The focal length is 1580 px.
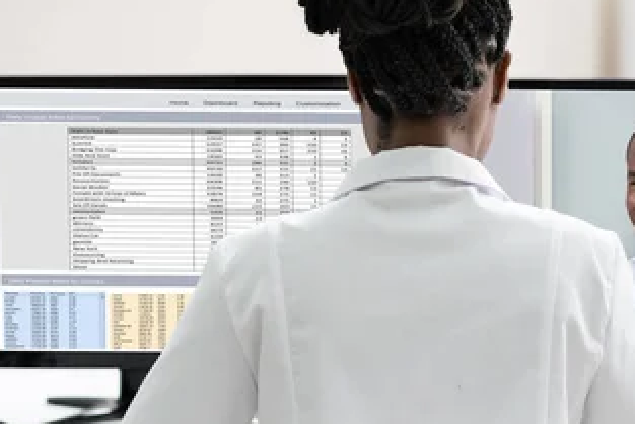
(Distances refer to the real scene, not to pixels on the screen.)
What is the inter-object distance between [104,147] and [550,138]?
559 mm

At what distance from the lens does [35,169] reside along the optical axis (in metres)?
2.00

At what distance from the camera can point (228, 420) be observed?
135cm

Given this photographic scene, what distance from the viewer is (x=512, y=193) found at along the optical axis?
1.99m

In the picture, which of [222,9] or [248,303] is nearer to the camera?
[248,303]

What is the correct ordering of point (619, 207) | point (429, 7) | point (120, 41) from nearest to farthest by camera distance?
point (429, 7) → point (619, 207) → point (120, 41)

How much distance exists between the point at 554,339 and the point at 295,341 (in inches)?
8.3

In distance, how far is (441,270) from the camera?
1.27 m

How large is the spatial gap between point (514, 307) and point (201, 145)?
2.61 feet

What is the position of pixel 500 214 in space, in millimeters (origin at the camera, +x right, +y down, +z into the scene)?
(150, 2, 1296)

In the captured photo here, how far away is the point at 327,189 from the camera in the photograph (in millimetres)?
1991

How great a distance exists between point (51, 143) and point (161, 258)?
199mm

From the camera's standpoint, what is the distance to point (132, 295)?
201cm

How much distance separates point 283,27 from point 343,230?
273cm

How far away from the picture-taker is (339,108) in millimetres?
1976

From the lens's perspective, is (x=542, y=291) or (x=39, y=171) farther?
(x=39, y=171)

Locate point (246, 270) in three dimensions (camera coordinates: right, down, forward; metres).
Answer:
(-0.06, 0.05, 1.31)

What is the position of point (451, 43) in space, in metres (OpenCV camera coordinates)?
(0.11, -0.14, 1.29)

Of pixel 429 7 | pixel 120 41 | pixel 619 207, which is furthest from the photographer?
pixel 120 41

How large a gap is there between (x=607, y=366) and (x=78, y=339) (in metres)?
0.90

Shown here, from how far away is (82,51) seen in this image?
395 centimetres

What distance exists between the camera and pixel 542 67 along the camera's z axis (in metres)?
4.04
